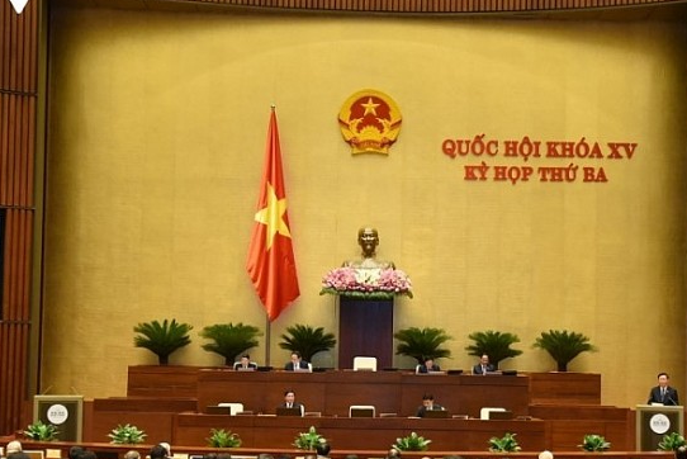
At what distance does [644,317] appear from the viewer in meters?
16.5

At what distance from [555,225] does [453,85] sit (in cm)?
264

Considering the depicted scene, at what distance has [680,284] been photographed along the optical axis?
1656 centimetres

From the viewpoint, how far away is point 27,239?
51.9ft

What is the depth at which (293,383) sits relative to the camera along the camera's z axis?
542 inches

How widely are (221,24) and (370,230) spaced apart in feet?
12.8

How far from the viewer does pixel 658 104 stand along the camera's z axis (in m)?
16.7

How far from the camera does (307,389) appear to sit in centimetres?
1377

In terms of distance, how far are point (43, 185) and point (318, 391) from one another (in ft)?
18.0

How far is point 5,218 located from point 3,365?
2.06 m

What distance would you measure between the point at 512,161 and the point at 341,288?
12.1 feet

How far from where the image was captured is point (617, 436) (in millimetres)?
13776

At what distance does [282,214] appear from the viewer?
16.3 m

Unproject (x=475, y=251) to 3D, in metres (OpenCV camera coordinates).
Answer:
(2.02, 0.34, 16.74)

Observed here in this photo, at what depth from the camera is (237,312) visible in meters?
16.7

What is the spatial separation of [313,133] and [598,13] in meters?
4.68

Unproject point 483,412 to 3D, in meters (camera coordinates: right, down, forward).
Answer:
(1.71, 2.23, 13.31)

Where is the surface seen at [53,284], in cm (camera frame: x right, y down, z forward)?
(-432, 83, 1668)
